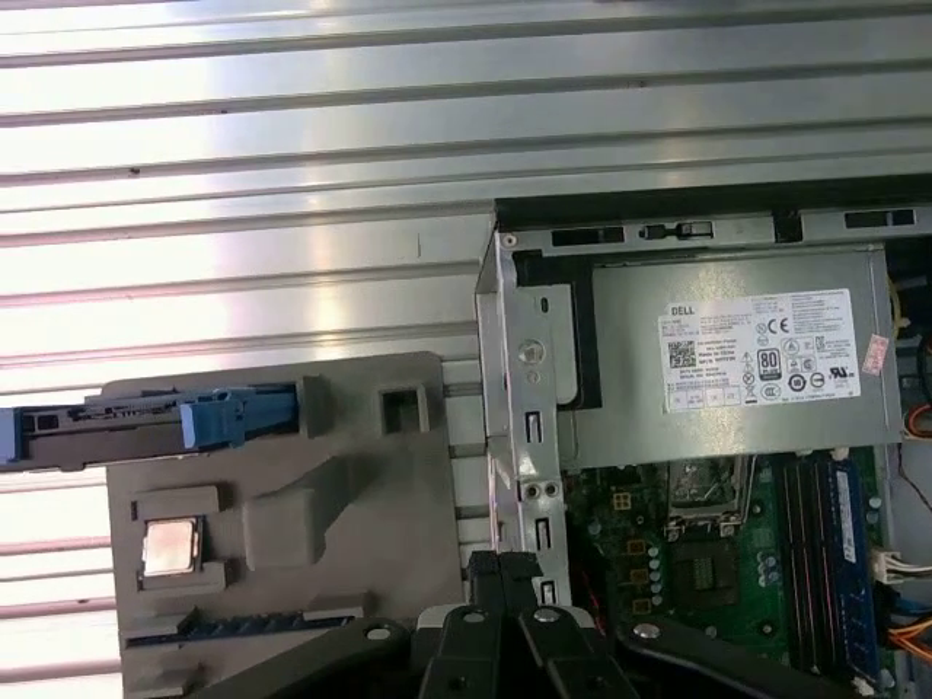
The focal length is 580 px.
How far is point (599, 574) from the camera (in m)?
0.220
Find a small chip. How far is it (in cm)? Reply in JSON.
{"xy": [172, 539], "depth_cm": 35.4}
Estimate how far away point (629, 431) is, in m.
0.220
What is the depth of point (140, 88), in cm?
38.3
